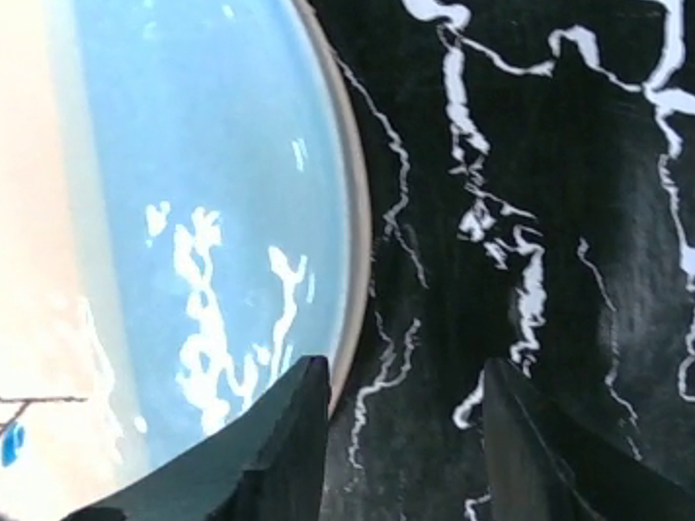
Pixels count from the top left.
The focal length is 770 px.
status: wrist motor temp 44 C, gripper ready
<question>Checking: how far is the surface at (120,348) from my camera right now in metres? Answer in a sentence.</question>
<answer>The camera is separated from the surface at (120,348) by 0.193 m.</answer>
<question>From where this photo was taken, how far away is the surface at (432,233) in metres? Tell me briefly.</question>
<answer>The camera depth at the surface at (432,233) is 0.191 m.</answer>
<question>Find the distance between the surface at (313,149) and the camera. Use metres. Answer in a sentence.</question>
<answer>The camera sees the surface at (313,149) at a depth of 0.169 m.</answer>
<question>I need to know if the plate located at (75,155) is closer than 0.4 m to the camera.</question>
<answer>yes</answer>
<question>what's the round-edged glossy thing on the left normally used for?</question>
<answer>serving or holding food</answer>
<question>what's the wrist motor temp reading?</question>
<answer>44 C</answer>
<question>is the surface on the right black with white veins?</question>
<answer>yes, black with white veins</answer>
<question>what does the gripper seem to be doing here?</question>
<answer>It seems to be reaching for or holding the rim of a plate.</answer>
